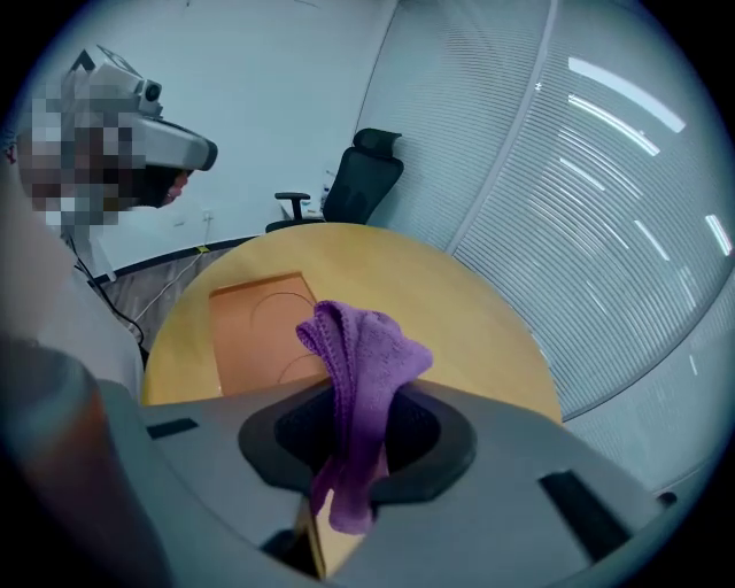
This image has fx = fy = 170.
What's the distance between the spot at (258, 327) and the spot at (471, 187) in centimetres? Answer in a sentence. The spot at (258, 327) and the spot at (471, 187) are 97.1 cm apart.
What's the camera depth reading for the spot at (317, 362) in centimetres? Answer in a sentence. Judging by eye, the spot at (317, 362) is 19.2 cm from the camera.
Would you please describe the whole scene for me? The view shows a round, wood-coloured table in a room with a pale wall and glass panels that look lined with blinds. A gripper in the foreground holds a piece of purple fabric, and a flat orange-brown item lies on the table. A person whose face is pixelated, with a device on their head, is on the left.
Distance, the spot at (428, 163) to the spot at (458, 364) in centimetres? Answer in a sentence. Going straight from the spot at (428, 163) to the spot at (458, 364) covers 100.3 cm.
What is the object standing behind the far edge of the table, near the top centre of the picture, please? It is a dark office chair with a headrest and an armrest.
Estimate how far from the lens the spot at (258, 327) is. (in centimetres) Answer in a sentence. The estimated depth of the spot at (258, 327) from the camera is 19.8 cm.
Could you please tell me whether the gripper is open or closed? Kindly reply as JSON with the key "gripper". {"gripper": "closed"}
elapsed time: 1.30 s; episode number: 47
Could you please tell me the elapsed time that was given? The elapsed time given is 1.30 s.
